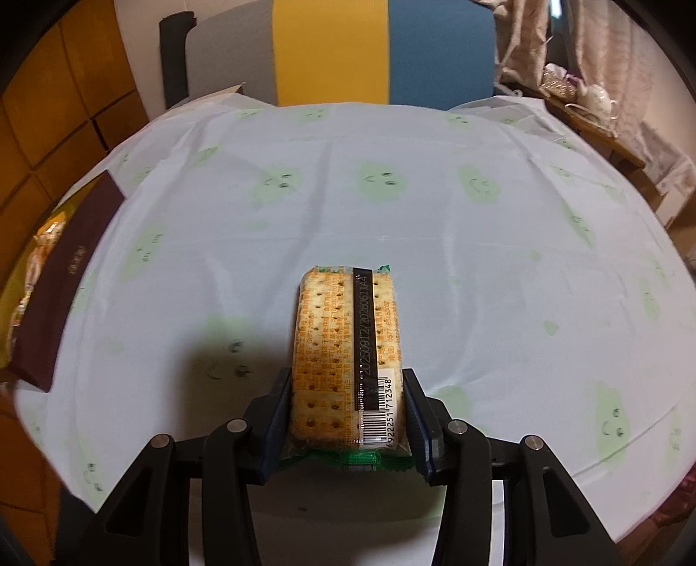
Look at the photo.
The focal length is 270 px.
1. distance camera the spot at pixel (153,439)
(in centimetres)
6.1 cm from the camera.
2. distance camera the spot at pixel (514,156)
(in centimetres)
25.5 cm from the camera.
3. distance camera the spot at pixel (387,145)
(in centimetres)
25.3 cm from the camera.
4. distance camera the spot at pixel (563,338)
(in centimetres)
13.1 cm from the camera.
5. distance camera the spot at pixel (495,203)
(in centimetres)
20.1 cm from the camera.
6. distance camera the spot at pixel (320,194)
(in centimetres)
20.5 cm from the camera.
